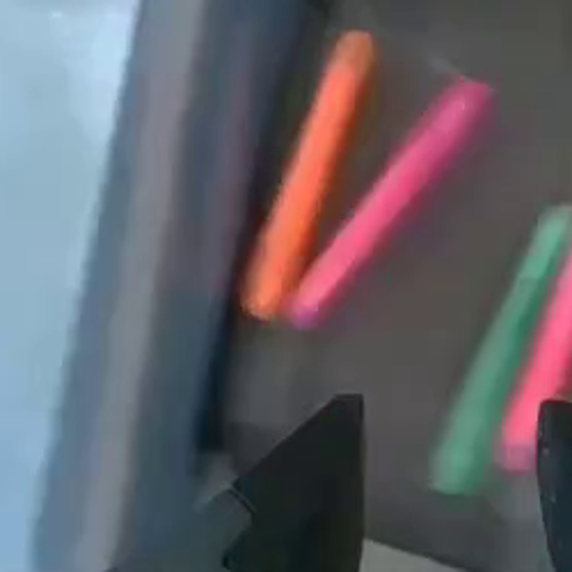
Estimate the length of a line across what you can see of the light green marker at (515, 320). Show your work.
True span ≈ 8.9 cm
Opposite edges: (450, 492), (559, 206)
Span in pixels = √((559 − 450)² + (492 − 206)²) = 306 px
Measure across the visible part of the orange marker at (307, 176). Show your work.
True span ≈ 8.7 cm
Opposite edges: (260, 316), (357, 32)
Span in pixels = √((357 − 260)² + (316 − 32)²) = 300 px
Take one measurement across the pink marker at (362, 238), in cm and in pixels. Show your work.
True span ≈ 8.8 cm
Opposite edges: (297, 327), (479, 82)
Span in pixels = √((479 − 297)² + (327 − 82)²) = 305 px
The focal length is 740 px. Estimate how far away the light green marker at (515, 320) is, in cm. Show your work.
Distance = focal length × true span / span in pixels = 740 × 8.9 / 306 = 21.5 cm
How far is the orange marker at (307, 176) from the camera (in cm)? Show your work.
Distance = focal length × true span / span in pixels = 740 × 8.7 / 300 = 21.5 cm
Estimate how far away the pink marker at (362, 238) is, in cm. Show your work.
Distance = focal length × true span / span in pixels = 740 × 8.8 / 305 = 21.4 cm
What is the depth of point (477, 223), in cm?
21.4
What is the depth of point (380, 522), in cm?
22.6
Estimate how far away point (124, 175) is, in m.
0.23
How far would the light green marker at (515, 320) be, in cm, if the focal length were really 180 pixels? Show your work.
Distance = focal length × true span / span in pixels = 180 × 8.9 / 306 = 5.2 cm
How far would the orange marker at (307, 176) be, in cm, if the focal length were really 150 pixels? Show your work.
Distance = focal length × true span / span in pixels = 150 × 8.7 / 300 = 4.3 cm
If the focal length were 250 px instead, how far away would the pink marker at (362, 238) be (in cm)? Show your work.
Distance = focal length × true span / span in pixels = 250 × 8.8 / 305 = 7.2 cm
